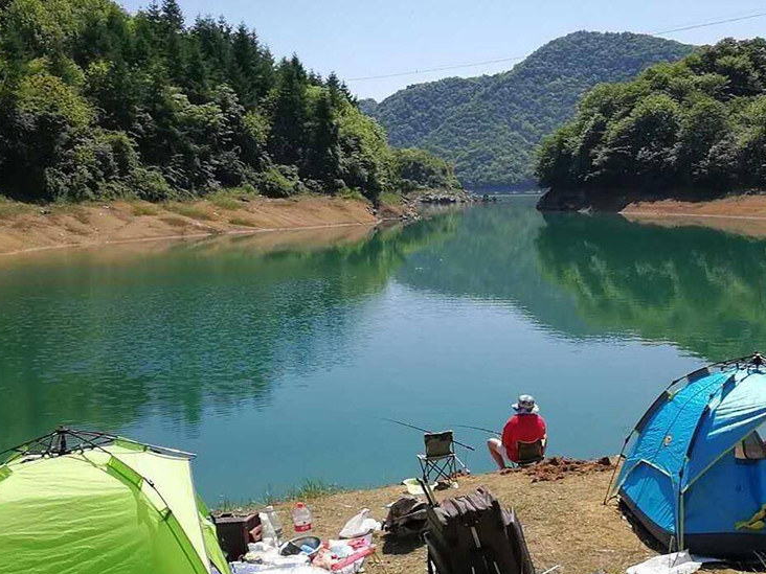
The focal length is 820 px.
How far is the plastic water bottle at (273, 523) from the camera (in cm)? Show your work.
Opposite edges: (265, 506), (279, 538)
True size: about 34.3 cm
Apparent size = sqrt((279 - 265)^2 + (538 - 506)^2) = 35 px
Depth = focal length * true size / apparent size = 820 * 34.3 / 35 = 803.6 cm
